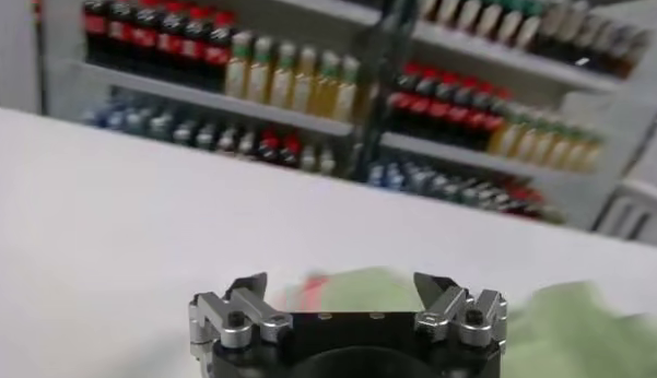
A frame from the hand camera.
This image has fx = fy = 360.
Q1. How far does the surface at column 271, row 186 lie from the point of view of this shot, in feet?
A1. Roughly 1.5 ft

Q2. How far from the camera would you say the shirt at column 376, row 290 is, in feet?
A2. Roughly 1.1 ft

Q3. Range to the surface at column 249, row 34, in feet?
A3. Roughly 3.8 ft

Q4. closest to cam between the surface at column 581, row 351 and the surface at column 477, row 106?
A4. The surface at column 581, row 351

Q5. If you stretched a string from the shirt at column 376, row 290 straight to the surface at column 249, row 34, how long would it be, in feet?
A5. Roughly 3.5 ft

